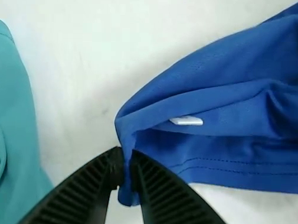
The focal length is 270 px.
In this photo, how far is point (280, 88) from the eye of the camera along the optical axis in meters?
0.164

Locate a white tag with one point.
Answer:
[186, 120]

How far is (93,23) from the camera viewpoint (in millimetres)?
223

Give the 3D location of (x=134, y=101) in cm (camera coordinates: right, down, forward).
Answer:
(-0.8, -0.6, 15.4)

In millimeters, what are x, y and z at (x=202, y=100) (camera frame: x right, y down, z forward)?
(30, -7, 152)

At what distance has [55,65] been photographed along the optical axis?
0.733 feet

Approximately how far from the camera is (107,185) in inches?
4.49

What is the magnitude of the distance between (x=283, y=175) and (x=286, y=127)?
0.093ft

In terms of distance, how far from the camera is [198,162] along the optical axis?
0.171 meters

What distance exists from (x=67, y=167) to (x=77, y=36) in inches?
4.28

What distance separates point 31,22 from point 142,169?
18.8 cm

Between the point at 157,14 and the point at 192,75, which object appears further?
the point at 157,14

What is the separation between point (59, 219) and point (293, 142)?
140 millimetres

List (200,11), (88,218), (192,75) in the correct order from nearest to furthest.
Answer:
(88,218)
(192,75)
(200,11)

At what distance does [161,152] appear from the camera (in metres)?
0.165

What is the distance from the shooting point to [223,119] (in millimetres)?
158

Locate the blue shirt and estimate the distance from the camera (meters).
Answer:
(233,124), 0.158 meters

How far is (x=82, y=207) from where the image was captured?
0.091m

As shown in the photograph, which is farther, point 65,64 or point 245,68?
point 65,64
